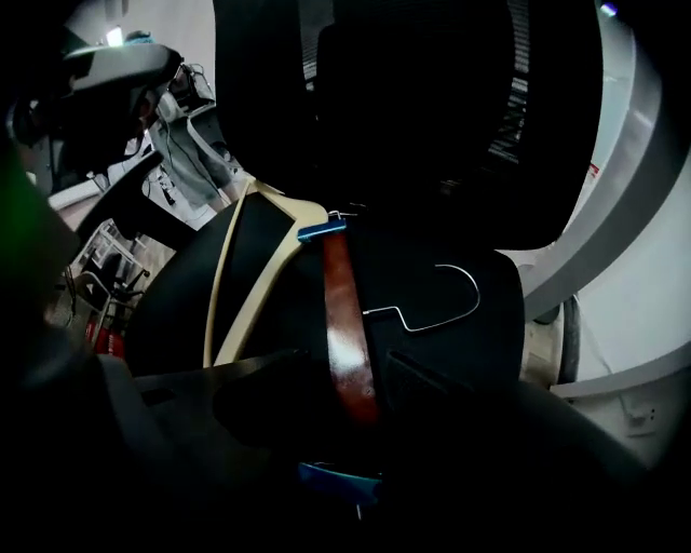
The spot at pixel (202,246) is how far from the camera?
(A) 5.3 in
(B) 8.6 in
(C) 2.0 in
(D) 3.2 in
(B)
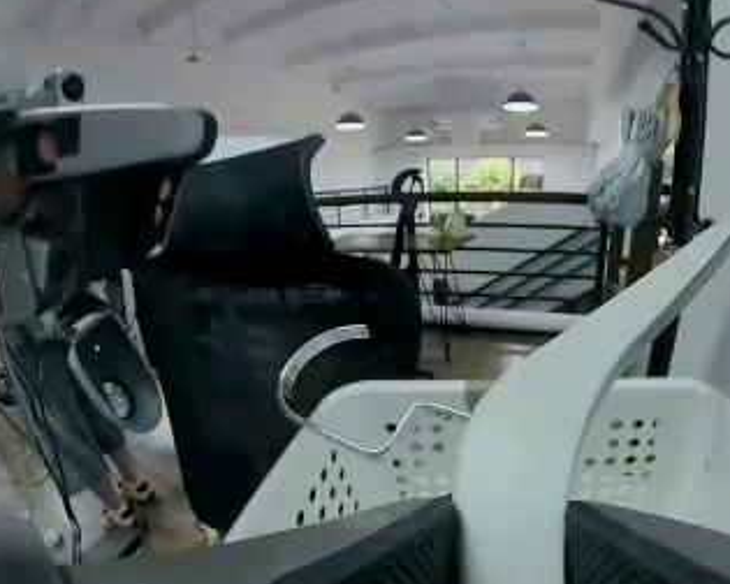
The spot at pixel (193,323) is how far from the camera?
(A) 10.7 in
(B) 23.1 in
(B)
